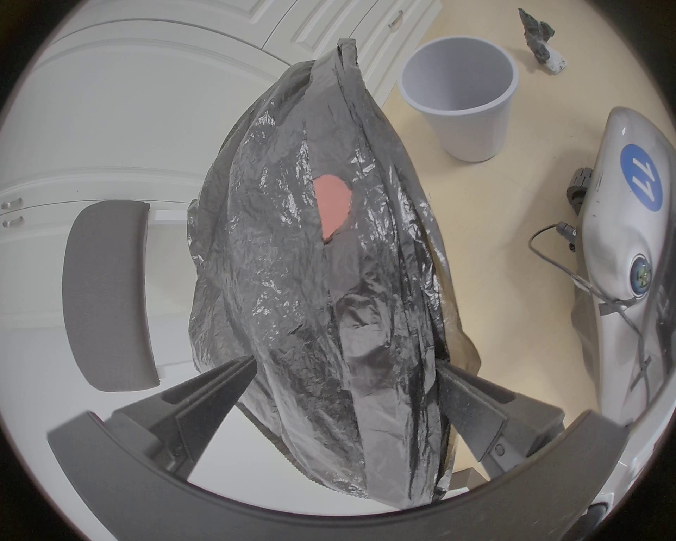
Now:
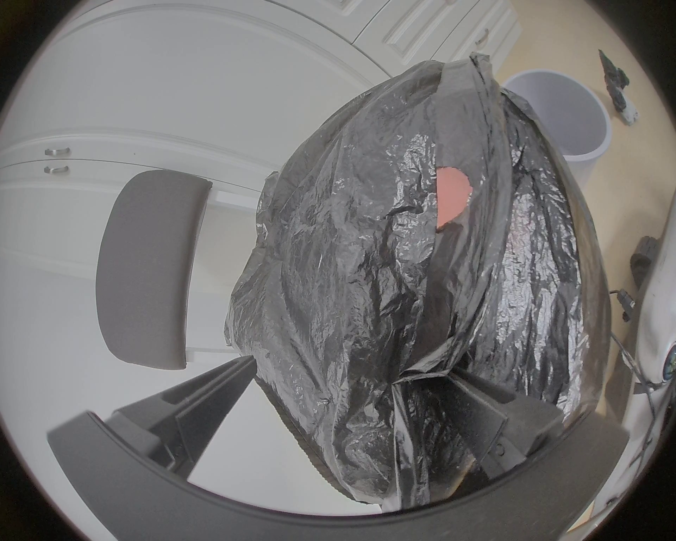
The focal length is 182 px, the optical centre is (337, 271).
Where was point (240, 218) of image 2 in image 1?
[180, 235]
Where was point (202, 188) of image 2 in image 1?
[141, 210]
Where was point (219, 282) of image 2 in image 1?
[177, 300]
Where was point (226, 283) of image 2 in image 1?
[184, 299]
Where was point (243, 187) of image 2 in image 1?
[179, 202]
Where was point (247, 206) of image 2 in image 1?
[185, 219]
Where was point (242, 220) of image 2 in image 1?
[185, 234]
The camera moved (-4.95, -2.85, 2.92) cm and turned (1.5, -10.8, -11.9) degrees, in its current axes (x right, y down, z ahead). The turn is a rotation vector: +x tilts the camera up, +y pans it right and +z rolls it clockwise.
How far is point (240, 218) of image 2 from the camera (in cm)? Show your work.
Match in image 1: (180, 235)
Lens distortion: too large to triangulate
Depth by eye ≈ 41.7 cm
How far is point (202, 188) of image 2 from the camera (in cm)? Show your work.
Match in image 1: (141, 210)
Lens distortion: too large to triangulate
Depth by eye ≈ 29.4 cm
